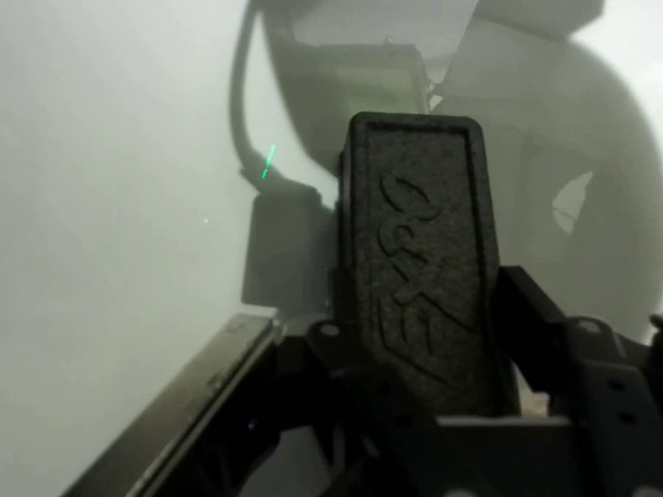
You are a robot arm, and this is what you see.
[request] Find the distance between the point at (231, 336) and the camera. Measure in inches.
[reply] 4.6
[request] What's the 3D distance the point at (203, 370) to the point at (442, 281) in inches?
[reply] 3.5
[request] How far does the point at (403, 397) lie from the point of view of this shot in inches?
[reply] 3.7
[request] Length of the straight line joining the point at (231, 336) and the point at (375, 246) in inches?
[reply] 2.7
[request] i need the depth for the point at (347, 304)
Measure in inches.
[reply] 5.4
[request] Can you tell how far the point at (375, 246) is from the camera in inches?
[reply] 6.8
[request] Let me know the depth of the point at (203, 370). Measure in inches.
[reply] 4.2
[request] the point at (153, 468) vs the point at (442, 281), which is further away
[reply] point at (442, 281)
